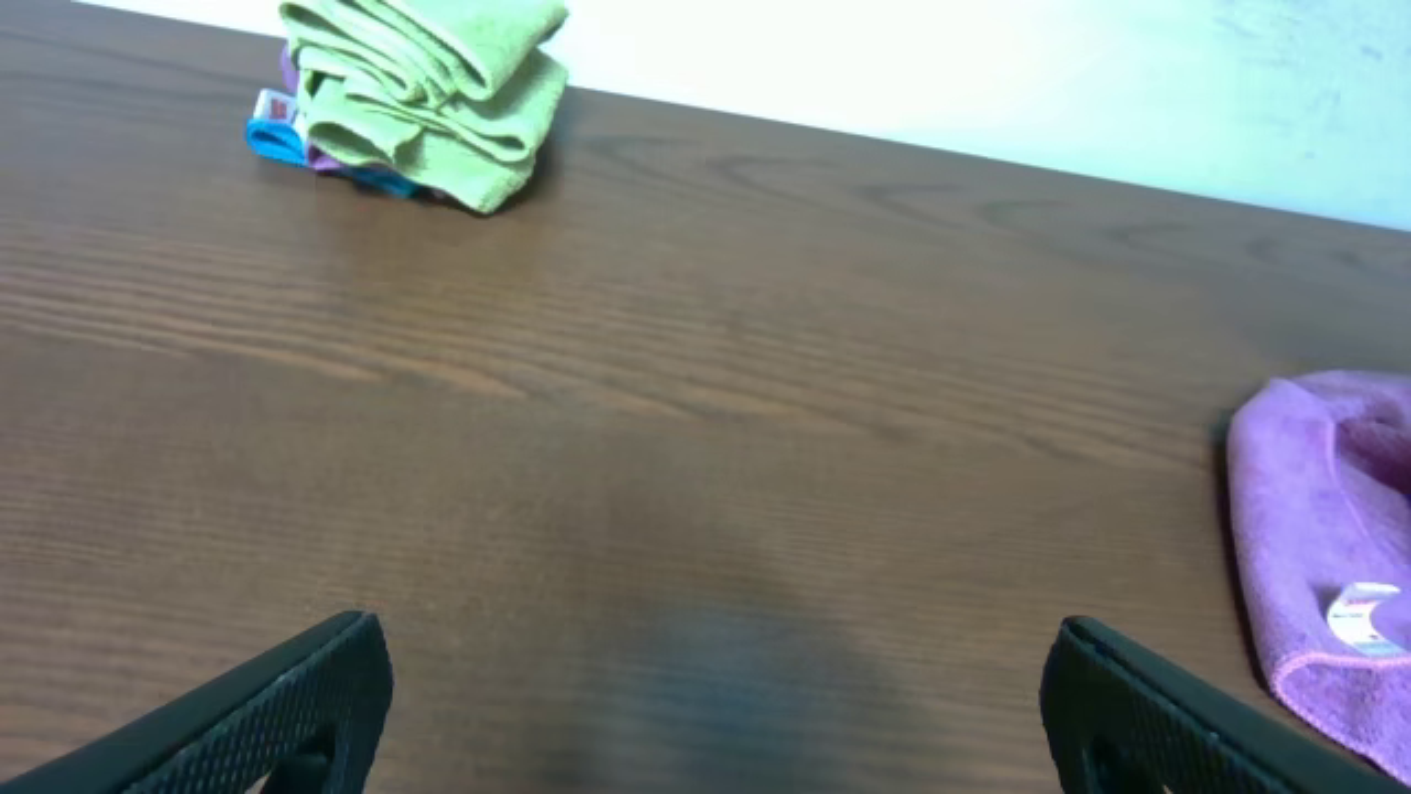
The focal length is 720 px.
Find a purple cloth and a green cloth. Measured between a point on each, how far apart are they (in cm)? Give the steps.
Purple cloth: at (1319, 433), depth ≈ 36.3 cm
Green cloth: at (433, 84), depth ≈ 36.2 cm
Gap in the image plane ≈ 48.7 cm
Depth gap = 36.3 − 36.2 = 0.1 cm
Distance = √(gap in the image plane² + depth gap²) = √(48.7² + 0.1²) = 48.7 cm
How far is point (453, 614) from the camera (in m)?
0.239
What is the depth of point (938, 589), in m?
0.281
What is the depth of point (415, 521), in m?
0.262
